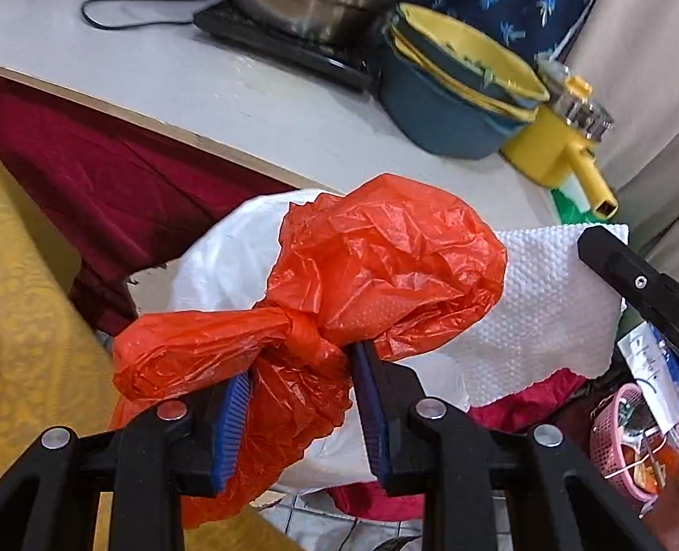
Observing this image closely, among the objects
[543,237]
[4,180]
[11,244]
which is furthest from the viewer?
[4,180]

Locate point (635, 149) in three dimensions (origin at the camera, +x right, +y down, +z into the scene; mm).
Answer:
(670, -251, 665)

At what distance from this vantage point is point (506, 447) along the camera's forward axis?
7.4cm

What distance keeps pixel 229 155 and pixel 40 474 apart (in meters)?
0.36

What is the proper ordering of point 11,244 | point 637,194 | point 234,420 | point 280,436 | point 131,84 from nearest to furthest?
point 234,420, point 280,436, point 11,244, point 131,84, point 637,194

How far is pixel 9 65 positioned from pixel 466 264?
55.4 centimetres

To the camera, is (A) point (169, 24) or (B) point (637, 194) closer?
(A) point (169, 24)

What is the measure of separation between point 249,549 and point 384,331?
0.20 meters

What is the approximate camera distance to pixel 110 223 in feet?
2.14

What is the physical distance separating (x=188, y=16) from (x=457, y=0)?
1.756 ft

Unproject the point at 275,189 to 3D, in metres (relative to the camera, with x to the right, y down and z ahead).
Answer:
(-0.066, -0.088, 0.397)

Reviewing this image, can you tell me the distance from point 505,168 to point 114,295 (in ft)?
2.83

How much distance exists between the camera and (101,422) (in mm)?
209

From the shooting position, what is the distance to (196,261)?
0.28 metres

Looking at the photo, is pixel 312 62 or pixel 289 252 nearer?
pixel 289 252

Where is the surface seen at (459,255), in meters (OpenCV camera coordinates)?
(0.035, -0.005, 0.111)

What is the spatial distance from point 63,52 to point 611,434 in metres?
1.15

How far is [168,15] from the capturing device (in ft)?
1.64

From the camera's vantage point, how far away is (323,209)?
11.4 centimetres

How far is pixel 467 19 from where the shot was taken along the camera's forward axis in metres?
0.64

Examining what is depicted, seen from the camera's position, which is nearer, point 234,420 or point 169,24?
point 234,420

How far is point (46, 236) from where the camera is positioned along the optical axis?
51.7 centimetres

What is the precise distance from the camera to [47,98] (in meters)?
0.43
